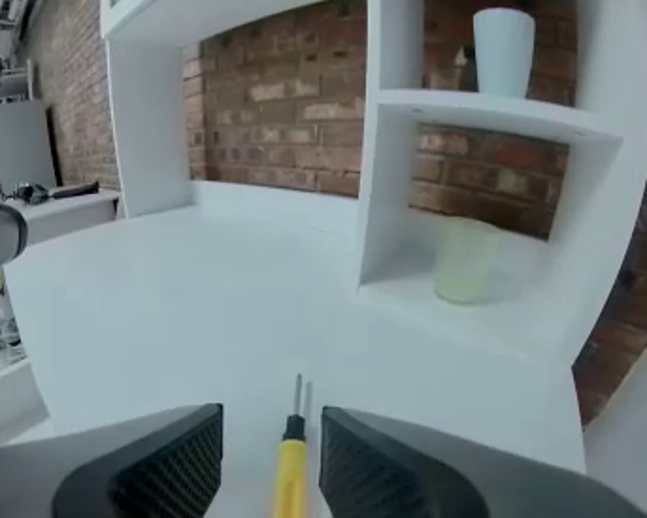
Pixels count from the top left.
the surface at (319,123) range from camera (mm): 689
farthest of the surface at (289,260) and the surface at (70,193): surface at (70,193)
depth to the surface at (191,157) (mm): 959
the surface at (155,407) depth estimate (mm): 197
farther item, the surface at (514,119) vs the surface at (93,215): surface at (93,215)
